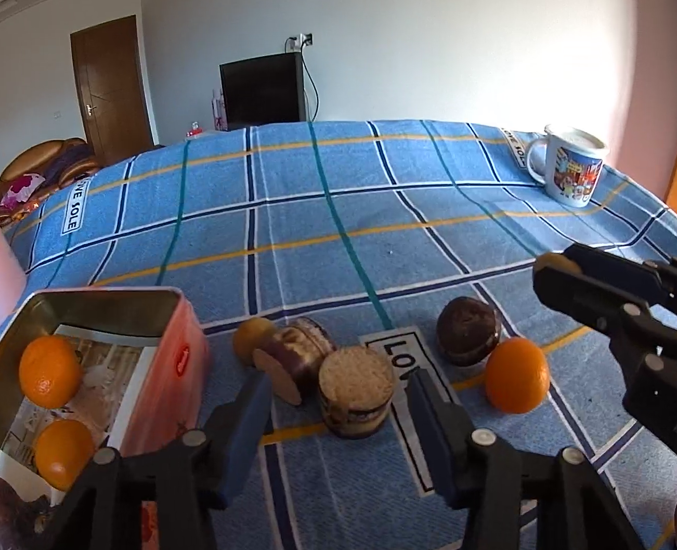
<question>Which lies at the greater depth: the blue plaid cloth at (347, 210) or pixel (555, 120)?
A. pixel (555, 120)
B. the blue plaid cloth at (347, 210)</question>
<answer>A.</answer>
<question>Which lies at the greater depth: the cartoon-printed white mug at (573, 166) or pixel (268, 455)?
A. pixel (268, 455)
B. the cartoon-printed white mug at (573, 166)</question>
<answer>B.</answer>
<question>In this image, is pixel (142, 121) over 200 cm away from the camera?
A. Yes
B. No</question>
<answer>A.</answer>
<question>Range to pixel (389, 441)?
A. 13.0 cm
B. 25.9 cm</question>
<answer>A.</answer>
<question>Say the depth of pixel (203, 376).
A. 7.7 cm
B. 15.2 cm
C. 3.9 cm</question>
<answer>B.</answer>
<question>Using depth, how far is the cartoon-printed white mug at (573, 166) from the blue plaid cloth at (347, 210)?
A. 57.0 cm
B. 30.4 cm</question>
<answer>B.</answer>
